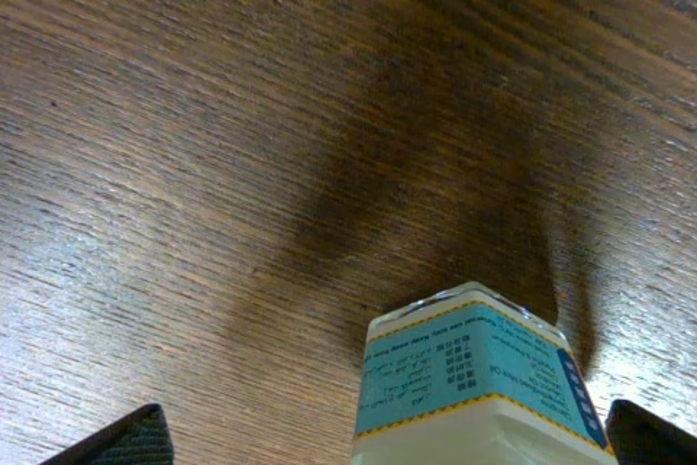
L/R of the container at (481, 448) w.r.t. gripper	Right.
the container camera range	0.059m.
